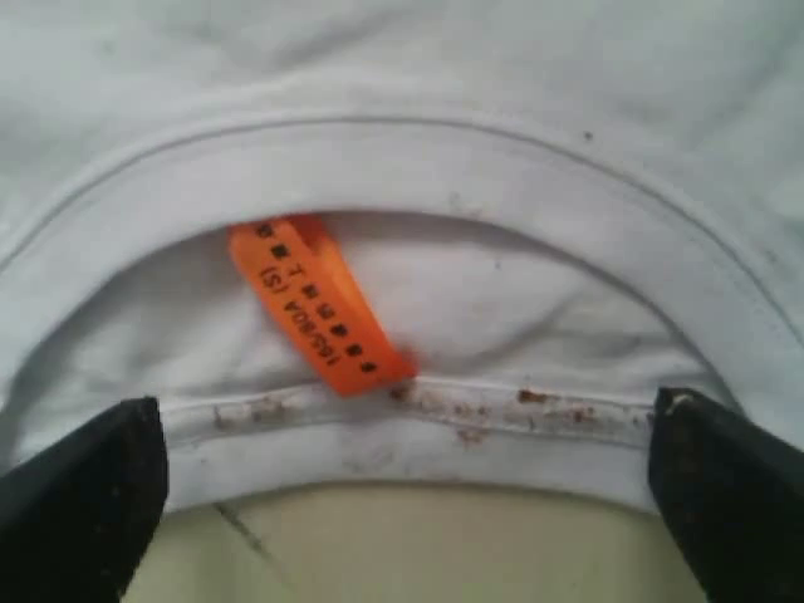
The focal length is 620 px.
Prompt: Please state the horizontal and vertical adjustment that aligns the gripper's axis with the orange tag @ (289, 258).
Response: left: 2.3 cm / up: 3.2 cm

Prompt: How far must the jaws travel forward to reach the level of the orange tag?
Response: approximately 1.3 cm

